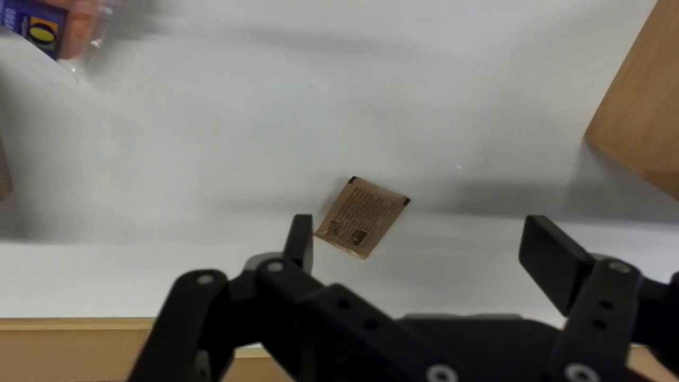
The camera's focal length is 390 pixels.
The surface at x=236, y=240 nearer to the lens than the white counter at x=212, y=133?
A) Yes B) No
B
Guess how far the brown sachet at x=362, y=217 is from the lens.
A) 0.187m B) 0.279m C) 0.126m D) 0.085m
B
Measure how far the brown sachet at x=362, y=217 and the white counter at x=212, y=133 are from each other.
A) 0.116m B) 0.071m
A
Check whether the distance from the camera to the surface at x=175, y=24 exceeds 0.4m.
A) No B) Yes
A
